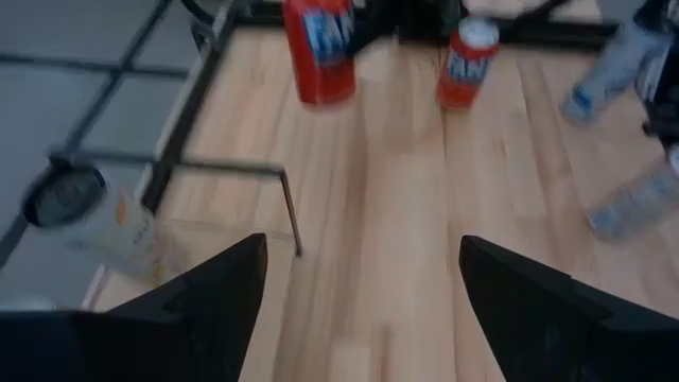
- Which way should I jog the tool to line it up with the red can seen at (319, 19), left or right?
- Left.
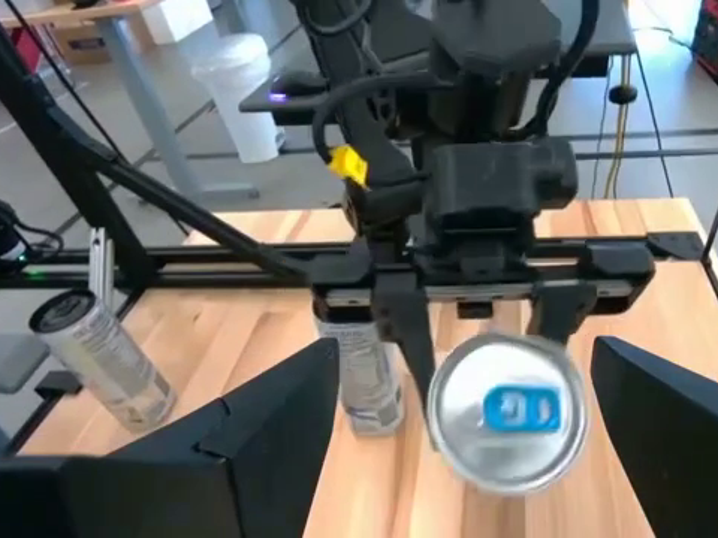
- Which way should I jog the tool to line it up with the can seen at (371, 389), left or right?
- Left.
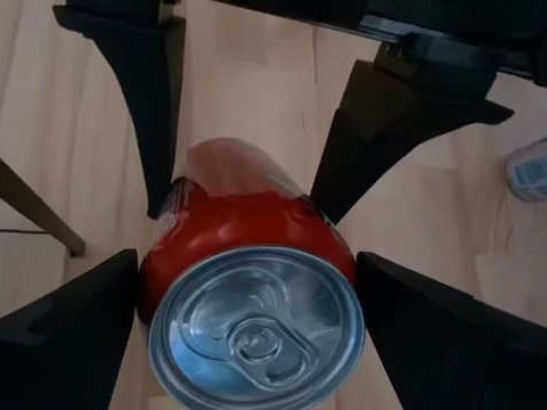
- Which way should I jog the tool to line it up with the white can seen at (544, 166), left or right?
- Right.
